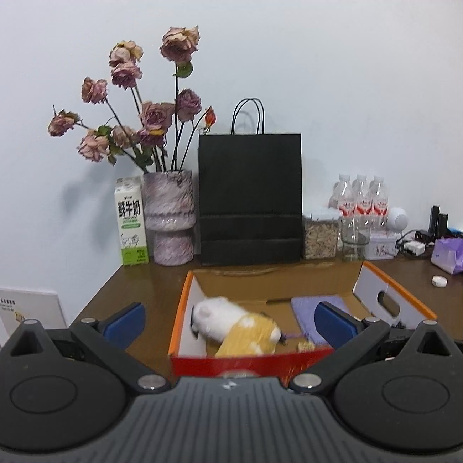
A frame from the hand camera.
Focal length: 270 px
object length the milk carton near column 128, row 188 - 24 cm
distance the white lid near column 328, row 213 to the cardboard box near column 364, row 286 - 28 cm
